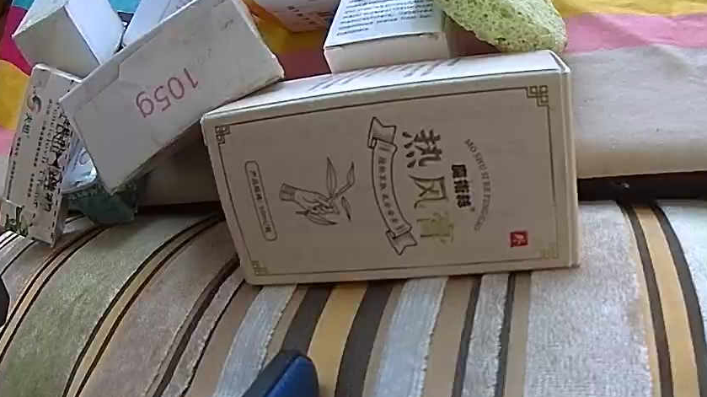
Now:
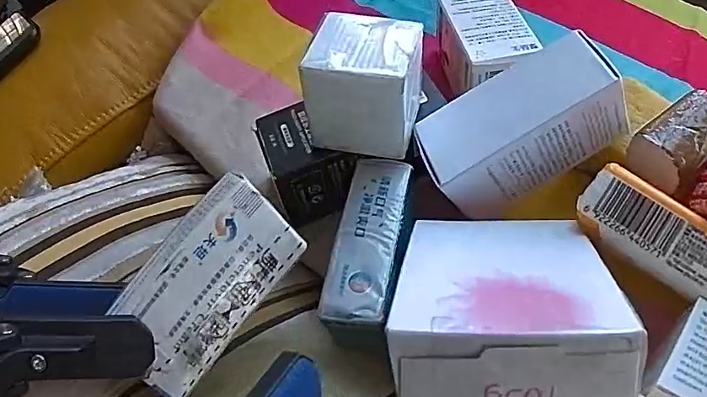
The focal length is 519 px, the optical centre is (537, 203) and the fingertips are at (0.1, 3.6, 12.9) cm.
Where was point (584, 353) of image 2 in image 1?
[191, 23]
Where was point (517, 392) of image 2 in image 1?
[161, 89]
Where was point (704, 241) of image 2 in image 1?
out of view
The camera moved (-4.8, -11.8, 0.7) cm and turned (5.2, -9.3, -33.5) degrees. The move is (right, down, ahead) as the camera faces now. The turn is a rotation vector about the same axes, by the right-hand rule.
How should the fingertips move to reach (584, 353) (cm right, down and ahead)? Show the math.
In image 1: (191, 23)
Lens distortion: too large to triangulate
Depth by eye ≈ 12.6 cm
Right of the camera ≈ 1.2 cm
Down from the camera ≈ 3.8 cm
From the fingertips = (right, down, depth) − fingertips = (1.2, 3.8, 12.6) − (0.1, 3.6, 12.9) = (1.1, 0.2, -0.3) cm
Between the fingers? yes
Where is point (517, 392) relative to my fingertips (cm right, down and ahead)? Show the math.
In image 1: (161, 89)
Lens distortion: too large to triangulate
Depth by eye ≈ 12.6 cm
Right of the camera ≈ -0.5 cm
Down from the camera ≈ 4.8 cm
From the fingertips = (right, down, depth) − fingertips = (-0.5, 4.8, 12.6) − (0.1, 3.6, 12.9) = (-0.6, 1.2, -0.3) cm
Between the fingers? maybe
